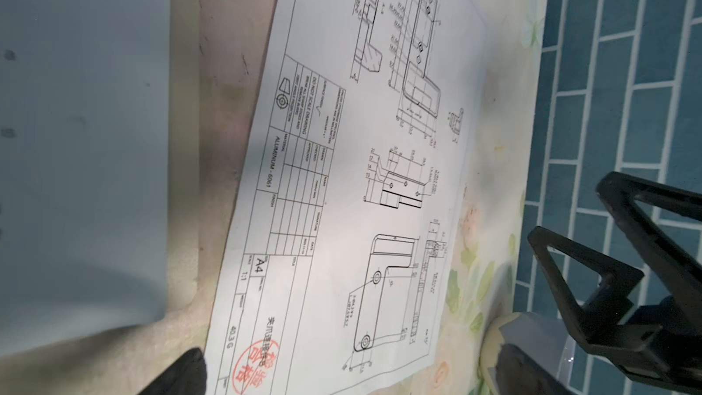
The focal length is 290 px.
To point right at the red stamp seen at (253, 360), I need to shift 0.043 meters left and 0.040 meters down.
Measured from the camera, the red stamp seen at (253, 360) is 0.136 meters away.
